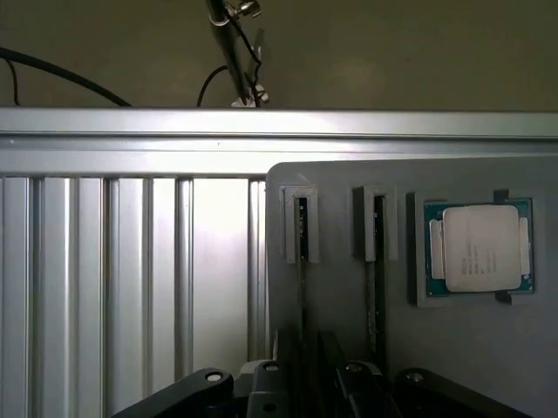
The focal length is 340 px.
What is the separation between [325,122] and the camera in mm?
187

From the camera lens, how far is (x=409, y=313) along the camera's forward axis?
0.584 feet

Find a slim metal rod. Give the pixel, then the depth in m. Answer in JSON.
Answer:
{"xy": [233, 52], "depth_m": 0.434}

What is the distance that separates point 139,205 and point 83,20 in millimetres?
1165

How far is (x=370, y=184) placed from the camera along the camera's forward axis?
6.99 inches

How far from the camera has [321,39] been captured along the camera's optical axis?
1.053m

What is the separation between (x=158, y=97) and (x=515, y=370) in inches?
42.45

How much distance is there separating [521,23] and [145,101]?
1195 millimetres

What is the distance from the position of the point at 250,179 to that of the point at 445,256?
10.7cm

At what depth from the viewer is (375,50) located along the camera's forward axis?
3.464 feet

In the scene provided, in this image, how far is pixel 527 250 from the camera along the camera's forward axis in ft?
0.548

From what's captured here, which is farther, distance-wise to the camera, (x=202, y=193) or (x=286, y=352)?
(x=202, y=193)

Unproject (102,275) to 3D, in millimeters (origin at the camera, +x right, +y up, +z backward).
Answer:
(-96, -34, -185)

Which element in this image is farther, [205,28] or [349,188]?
[205,28]

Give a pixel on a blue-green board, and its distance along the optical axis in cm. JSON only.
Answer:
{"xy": [479, 248], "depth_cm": 16.6}

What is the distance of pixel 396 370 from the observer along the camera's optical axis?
6.99 inches

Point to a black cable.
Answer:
(61, 73)

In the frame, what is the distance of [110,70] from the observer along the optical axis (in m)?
1.038

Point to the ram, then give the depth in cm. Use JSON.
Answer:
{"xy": [302, 262], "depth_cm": 17.3}

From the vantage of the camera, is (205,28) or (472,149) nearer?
(472,149)

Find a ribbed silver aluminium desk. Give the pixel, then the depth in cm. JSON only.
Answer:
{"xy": [132, 288], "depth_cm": 18.6}

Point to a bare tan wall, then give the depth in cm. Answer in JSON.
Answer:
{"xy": [410, 52], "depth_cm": 105.8}

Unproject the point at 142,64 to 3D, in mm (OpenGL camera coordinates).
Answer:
(-414, 456, -1039)
